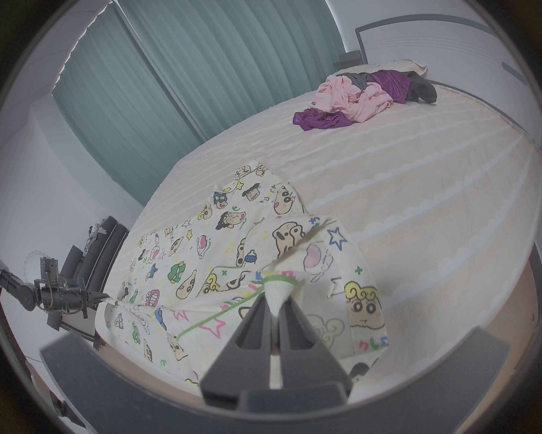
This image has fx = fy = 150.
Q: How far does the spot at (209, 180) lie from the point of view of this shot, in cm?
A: 46.3 cm.
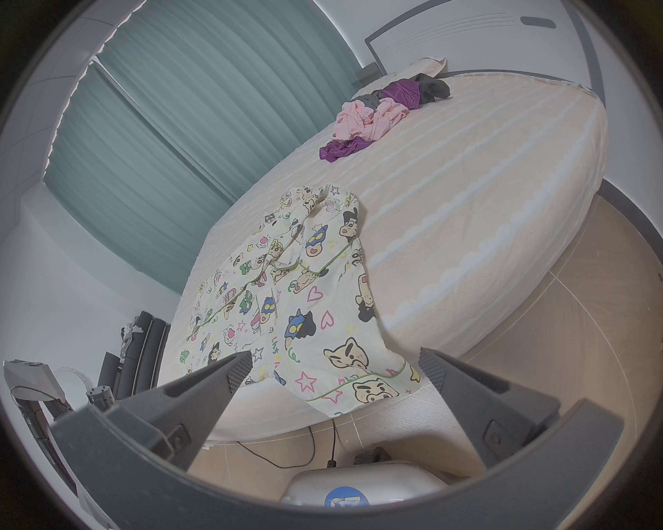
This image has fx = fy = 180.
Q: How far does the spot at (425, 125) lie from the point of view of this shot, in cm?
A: 36.6 cm.
